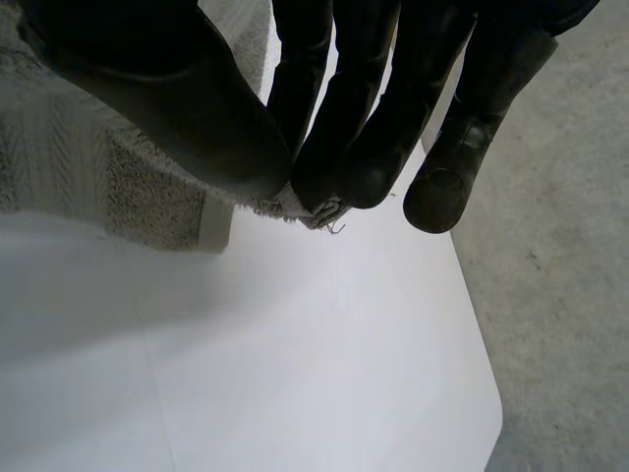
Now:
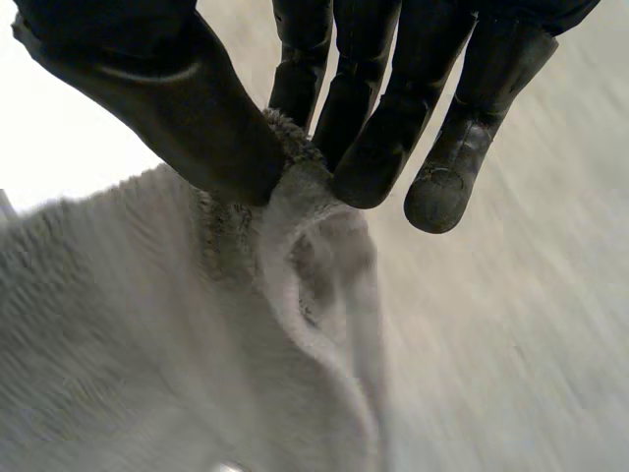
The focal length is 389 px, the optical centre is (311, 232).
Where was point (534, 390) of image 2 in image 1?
out of view
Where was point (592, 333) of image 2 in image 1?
out of view
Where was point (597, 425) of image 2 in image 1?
out of view
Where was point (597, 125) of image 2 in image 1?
out of view
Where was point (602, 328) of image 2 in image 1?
out of view
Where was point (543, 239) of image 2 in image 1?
out of view
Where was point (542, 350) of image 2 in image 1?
out of view
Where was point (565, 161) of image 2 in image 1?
out of view
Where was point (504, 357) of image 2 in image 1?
out of view
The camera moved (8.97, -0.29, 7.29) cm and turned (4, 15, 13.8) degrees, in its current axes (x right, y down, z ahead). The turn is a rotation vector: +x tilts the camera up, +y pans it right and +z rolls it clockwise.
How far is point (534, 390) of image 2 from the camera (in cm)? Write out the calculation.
In image 1: out of view, so can't triangulate
Estimated depth ≈ 51.7 cm
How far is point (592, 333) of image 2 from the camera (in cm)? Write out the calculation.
In image 1: out of view, so can't triangulate
Estimated depth ≈ 48.4 cm
